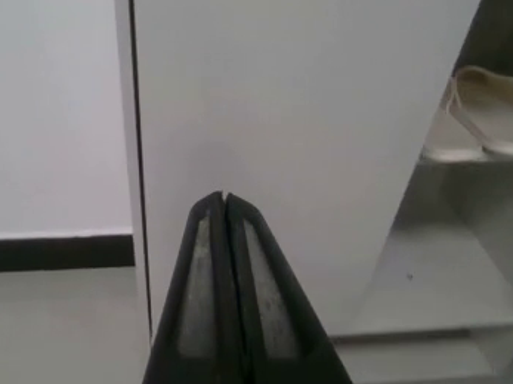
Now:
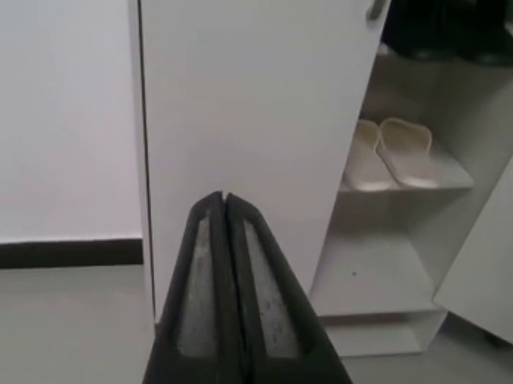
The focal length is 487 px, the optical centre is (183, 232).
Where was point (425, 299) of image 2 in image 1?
[504, 309]
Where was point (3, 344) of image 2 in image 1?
out of view
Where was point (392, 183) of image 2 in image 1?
[479, 153]
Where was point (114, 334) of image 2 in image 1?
[99, 356]
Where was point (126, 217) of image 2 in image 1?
[117, 210]
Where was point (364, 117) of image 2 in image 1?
hidden
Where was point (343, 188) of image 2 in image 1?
[412, 158]
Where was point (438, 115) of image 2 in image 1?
out of view
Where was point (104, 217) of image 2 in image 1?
[86, 208]
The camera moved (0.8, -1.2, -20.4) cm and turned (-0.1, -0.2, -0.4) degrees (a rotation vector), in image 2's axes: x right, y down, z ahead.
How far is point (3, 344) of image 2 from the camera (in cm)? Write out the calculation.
Match in image 1: out of view, so can't triangulate
Depth by eye ≈ 92.4 cm
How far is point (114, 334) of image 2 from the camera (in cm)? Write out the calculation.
Match in image 1: (99, 356)
Lens distortion: small
Corrected for the turn = (99, 356) rotated by (0.1, 0.2, 0.4) degrees = (100, 354)
Disparity in y = 354 - 334 = 20 px
Pixels from centre = 354 - 232 = 122 px
Depth = (focal length * move down - pixels from centre * move ahead) / disparity = (487 * (-1.2) - 122 * (-20.4)) / 20 = (-584.4 - (-2488.8)) / 20 = 1904.4 / 20 = 95.2 cm
